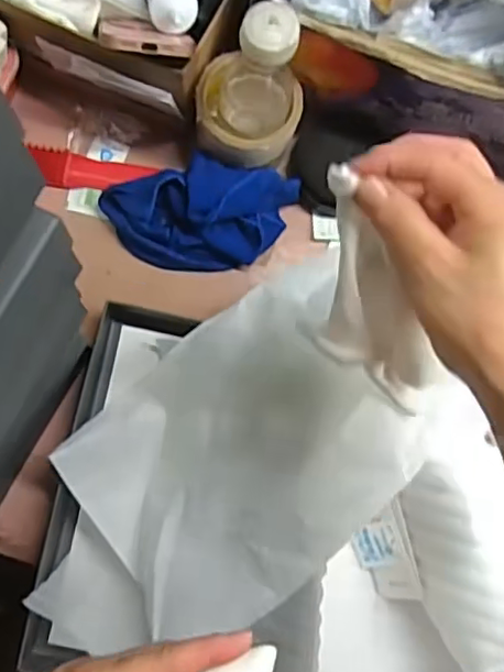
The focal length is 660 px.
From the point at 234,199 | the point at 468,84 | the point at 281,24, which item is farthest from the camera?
the point at 234,199

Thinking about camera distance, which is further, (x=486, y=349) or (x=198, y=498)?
(x=198, y=498)

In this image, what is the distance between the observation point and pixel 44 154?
592 mm

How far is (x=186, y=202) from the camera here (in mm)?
569

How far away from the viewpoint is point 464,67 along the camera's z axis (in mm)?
500

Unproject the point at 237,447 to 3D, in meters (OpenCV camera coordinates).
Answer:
(-0.013, 0.087, 0.524)

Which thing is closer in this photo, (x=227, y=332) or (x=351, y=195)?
(x=351, y=195)

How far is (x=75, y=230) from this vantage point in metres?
0.593

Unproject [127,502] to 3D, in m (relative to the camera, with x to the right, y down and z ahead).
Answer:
(-0.103, 0.135, 0.538)

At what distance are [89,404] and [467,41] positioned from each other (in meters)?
0.423

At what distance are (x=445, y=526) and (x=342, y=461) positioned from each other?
11.8 centimetres

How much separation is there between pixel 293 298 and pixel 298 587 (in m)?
0.214

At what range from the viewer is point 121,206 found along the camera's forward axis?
0.583 m

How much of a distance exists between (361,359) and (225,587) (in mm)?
231

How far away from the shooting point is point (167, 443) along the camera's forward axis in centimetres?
55.1

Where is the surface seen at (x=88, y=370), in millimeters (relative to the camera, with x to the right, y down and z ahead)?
(-145, 30, 572)

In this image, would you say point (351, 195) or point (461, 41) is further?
point (461, 41)

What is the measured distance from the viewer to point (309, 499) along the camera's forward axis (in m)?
0.471

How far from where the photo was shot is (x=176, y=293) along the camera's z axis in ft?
2.039

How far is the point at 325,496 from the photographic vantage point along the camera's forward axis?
471 mm

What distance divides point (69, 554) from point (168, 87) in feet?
1.310

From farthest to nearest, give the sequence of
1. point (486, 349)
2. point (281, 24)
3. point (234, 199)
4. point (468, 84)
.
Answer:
point (234, 199)
point (468, 84)
point (281, 24)
point (486, 349)

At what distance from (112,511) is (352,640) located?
0.227 metres
